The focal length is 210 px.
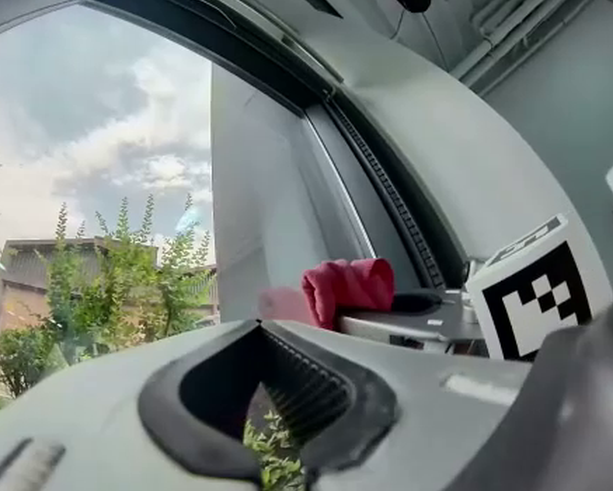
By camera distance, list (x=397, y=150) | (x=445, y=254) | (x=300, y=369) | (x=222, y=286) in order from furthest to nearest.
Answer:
(x=222, y=286) > (x=397, y=150) > (x=445, y=254) > (x=300, y=369)

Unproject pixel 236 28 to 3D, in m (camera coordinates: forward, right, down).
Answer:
(0.281, -0.118, -0.441)

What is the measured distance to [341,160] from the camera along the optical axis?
46.4 cm

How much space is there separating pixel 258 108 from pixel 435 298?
3.517 feet

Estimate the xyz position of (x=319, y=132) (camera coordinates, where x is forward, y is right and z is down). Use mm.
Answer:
(516, 43, -295)

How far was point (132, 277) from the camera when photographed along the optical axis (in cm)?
159.8

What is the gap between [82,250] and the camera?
1.32 meters

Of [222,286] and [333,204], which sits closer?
[333,204]

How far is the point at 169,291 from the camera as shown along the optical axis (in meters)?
1.80

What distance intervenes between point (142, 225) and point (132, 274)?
530 millimetres

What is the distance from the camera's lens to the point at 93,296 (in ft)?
4.45

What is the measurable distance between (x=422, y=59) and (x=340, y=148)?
1.105ft

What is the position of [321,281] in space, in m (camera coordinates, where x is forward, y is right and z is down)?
(0.201, 0.015, 0.033)

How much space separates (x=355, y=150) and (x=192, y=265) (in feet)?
6.67

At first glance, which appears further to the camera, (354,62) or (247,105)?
(247,105)

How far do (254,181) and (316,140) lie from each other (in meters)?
0.37

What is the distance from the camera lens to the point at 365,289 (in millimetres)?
203

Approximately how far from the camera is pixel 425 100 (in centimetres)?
41.3

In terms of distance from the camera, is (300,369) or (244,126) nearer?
(300,369)

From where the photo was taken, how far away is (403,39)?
47.25 inches

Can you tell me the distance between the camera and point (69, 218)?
1208mm

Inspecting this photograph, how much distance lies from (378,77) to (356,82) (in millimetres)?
70

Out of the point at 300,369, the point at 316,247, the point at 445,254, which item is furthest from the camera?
the point at 316,247
